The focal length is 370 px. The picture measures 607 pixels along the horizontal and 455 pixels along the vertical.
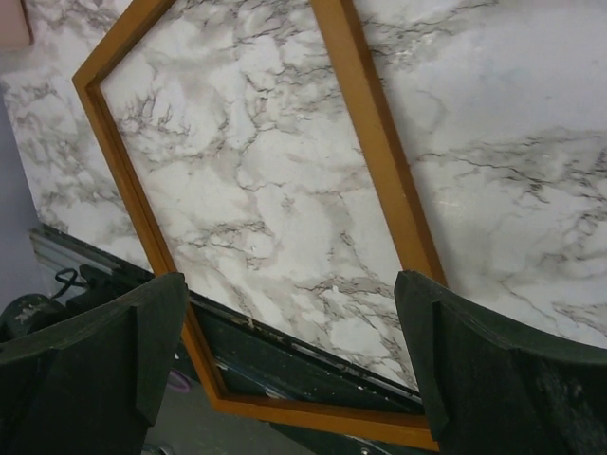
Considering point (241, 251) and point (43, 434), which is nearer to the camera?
point (43, 434)

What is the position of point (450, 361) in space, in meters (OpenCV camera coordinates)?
(0.037, 0.034, 0.095)

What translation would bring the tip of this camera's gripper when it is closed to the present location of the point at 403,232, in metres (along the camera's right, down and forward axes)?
(0.071, -0.018, 0.101)

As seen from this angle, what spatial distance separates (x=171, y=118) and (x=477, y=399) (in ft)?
1.229

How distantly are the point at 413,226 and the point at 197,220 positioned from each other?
248 mm

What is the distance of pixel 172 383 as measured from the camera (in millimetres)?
566

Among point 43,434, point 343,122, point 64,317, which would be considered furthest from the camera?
point 64,317

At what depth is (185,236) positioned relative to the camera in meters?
0.429

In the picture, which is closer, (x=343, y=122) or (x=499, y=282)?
(x=499, y=282)

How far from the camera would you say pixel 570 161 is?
20.3 cm

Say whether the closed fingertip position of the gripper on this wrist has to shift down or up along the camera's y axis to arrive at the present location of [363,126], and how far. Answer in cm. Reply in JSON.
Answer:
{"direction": "up", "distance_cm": 8.7}

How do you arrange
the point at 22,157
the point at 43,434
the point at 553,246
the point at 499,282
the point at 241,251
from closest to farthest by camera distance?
the point at 43,434 < the point at 553,246 < the point at 499,282 < the point at 241,251 < the point at 22,157

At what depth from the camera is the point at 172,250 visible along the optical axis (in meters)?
0.454

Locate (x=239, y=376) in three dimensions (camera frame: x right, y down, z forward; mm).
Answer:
(-81, 180, 454)

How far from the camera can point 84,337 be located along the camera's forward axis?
8.1 cm

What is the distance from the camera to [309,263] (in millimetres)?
335

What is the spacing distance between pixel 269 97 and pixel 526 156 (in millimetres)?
191

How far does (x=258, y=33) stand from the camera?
288mm

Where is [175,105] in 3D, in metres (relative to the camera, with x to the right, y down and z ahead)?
(-0.129, -0.123, 0.366)

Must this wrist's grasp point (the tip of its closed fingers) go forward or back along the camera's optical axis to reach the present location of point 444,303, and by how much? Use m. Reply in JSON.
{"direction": "back", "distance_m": 0.048}

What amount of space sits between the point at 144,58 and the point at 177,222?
0.571 feet

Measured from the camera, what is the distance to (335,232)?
12.12 inches

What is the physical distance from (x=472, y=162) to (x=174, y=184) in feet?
1.004

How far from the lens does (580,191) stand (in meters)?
0.205

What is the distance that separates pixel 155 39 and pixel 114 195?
0.729 ft

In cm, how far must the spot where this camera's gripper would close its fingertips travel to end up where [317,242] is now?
17.4

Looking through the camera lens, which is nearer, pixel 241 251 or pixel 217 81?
pixel 217 81
